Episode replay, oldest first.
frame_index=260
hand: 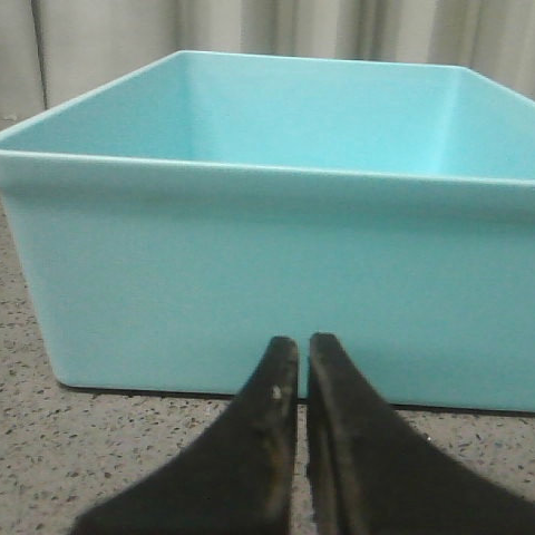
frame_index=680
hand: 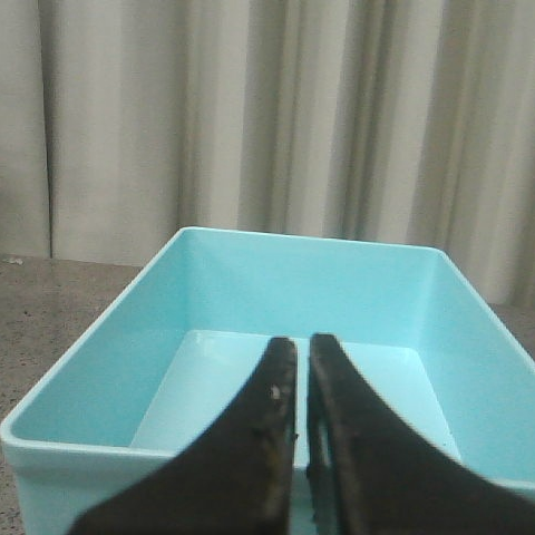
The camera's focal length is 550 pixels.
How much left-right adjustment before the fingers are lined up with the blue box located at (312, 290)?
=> Right by 0.015 m.
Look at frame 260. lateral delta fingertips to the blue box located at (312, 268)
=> Right by 0.005 m.
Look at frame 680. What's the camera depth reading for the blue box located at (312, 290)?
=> 0.505 m.
